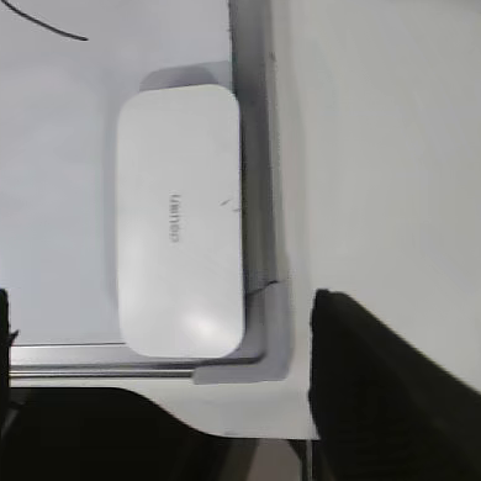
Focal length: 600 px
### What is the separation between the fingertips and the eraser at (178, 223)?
175 millimeters from the fingertips.

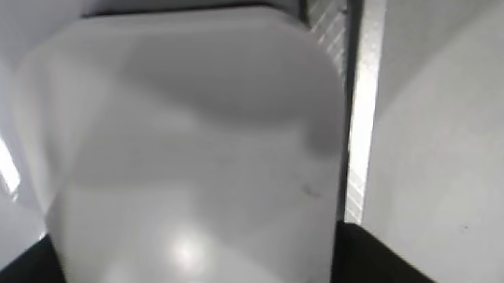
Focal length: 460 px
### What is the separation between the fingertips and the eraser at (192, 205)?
35 millimeters from the fingertips.

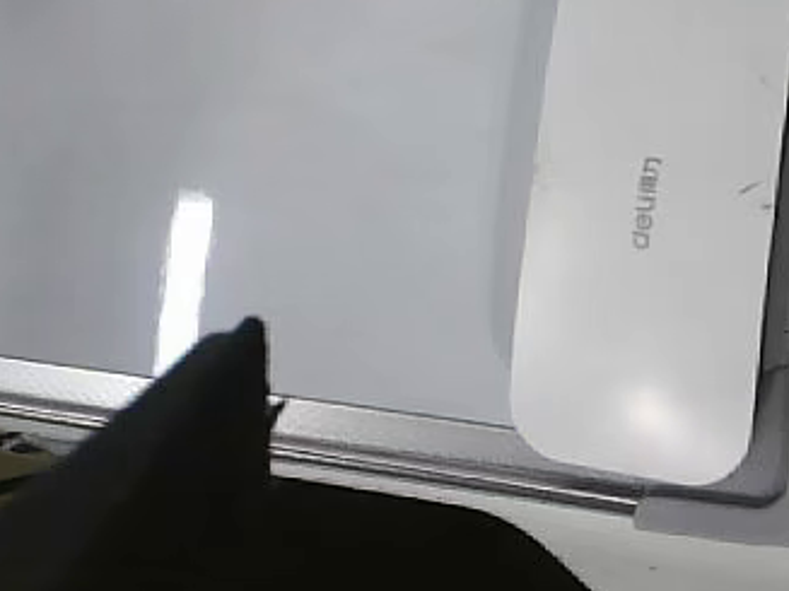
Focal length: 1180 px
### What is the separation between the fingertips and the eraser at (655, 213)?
178 millimeters from the fingertips.

